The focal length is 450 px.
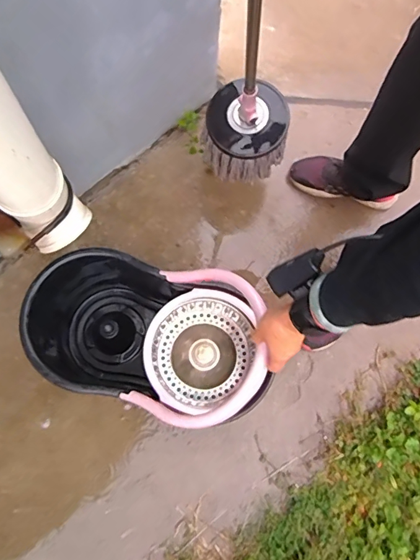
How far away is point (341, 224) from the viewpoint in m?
1.095

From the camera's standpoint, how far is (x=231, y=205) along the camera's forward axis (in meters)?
1.047

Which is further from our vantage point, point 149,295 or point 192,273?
point 149,295

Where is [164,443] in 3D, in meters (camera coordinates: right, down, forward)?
(-0.093, 0.335, 0.912)

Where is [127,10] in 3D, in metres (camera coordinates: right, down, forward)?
(-0.130, -0.423, 0.701)

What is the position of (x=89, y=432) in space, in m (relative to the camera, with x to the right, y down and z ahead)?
(-0.245, 0.309, 0.907)

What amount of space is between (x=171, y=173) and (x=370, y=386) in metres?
0.665

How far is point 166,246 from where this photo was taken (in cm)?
102.4

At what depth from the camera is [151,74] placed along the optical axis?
2.826 feet

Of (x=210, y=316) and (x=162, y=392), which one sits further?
(x=210, y=316)

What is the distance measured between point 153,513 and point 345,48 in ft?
4.026

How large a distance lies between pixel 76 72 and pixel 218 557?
0.922 m

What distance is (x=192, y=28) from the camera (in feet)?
2.733

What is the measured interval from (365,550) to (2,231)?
878mm

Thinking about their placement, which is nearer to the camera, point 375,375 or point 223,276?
point 223,276

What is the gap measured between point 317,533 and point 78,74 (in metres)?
0.942

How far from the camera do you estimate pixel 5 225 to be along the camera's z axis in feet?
2.348

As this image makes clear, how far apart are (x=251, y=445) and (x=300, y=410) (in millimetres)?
127

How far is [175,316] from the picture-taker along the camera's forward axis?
89.0 centimetres

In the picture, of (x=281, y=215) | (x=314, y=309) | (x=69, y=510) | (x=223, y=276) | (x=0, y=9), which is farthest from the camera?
(x=281, y=215)

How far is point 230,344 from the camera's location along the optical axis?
0.877 metres

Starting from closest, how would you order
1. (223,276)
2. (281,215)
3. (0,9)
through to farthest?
(0,9), (223,276), (281,215)

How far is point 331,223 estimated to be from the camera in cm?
109.4
